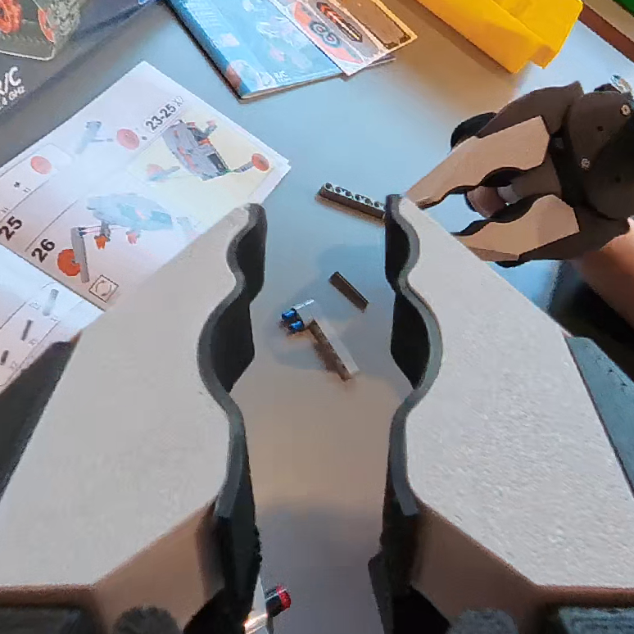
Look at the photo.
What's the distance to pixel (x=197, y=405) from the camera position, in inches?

3.3 inches

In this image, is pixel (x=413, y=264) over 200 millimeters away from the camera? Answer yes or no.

No

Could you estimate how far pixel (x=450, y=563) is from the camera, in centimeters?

7.0 centimeters

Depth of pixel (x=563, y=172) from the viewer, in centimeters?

36.0 centimeters

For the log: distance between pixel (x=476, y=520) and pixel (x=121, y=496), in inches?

1.5 inches

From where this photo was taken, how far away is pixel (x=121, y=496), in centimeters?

7.5 centimeters

